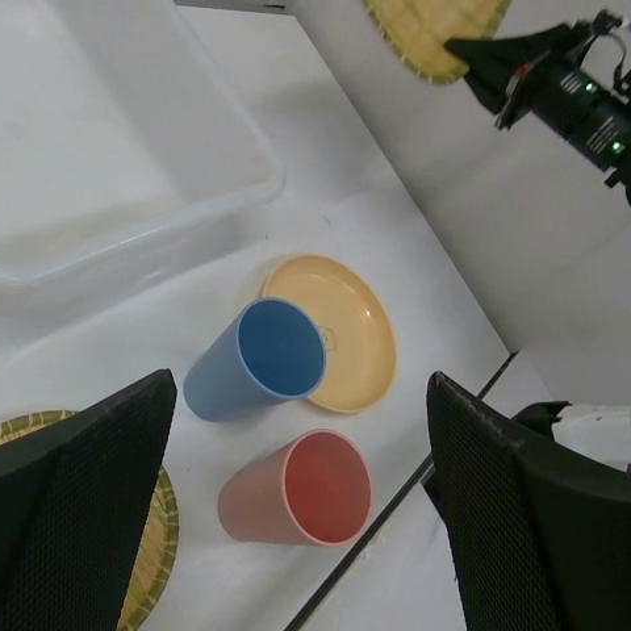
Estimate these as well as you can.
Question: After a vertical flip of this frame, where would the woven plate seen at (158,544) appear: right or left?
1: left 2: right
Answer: 1: left

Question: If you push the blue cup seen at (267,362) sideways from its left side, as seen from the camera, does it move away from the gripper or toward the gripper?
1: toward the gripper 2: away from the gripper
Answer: 1: toward the gripper

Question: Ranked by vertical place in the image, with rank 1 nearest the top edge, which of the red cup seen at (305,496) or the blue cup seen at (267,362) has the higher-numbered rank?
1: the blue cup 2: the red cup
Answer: 2: the red cup

